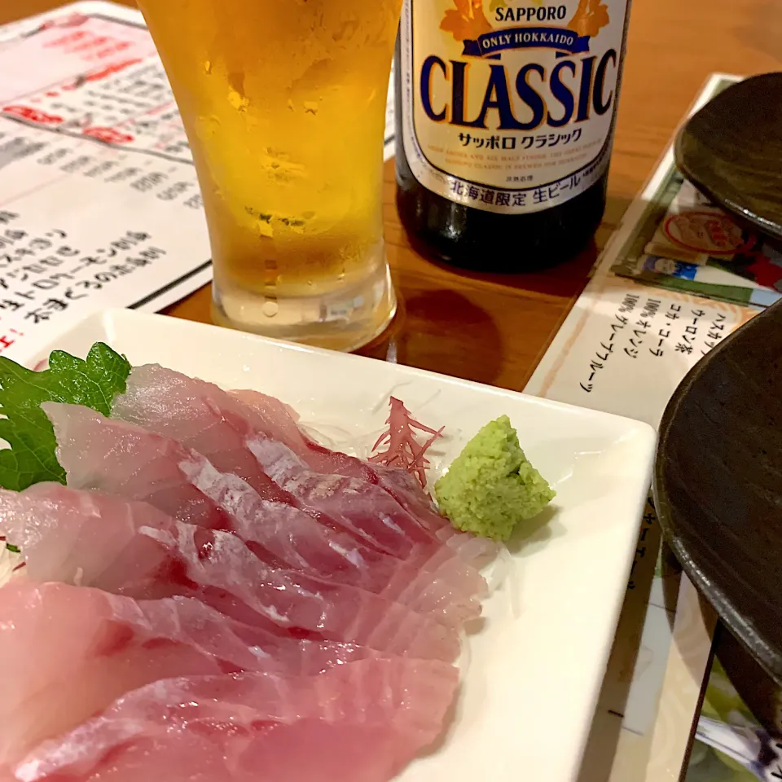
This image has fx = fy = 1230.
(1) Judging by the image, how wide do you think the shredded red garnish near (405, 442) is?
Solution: ~20 mm
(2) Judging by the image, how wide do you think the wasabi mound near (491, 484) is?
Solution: ~26 mm
